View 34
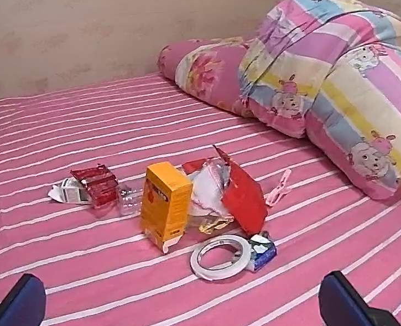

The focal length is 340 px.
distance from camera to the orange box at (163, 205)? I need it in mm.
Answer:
roughly 538 mm
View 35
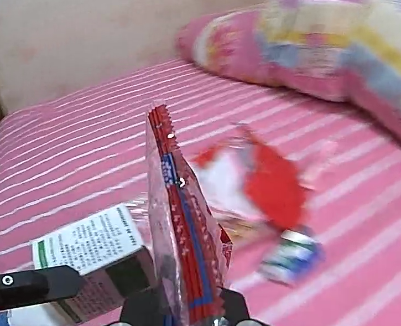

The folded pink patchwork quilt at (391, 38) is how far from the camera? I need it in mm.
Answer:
roughly 541 mm
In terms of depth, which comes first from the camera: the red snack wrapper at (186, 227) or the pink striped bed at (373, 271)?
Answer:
the red snack wrapper
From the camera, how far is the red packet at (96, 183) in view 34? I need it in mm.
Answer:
roughly 677 mm
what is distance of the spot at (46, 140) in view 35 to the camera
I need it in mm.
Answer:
roughly 982 mm
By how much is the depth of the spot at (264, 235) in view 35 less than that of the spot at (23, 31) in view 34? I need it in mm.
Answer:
1030 mm
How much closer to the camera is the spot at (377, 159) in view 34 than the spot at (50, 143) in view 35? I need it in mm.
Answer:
249 mm
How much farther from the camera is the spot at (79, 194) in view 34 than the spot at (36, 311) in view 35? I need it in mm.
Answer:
501 mm
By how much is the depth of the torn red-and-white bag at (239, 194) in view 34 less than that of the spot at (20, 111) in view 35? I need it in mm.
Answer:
700 mm
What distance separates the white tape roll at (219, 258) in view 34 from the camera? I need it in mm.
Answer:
roughly 582 mm
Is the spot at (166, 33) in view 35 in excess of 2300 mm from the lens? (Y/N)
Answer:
N
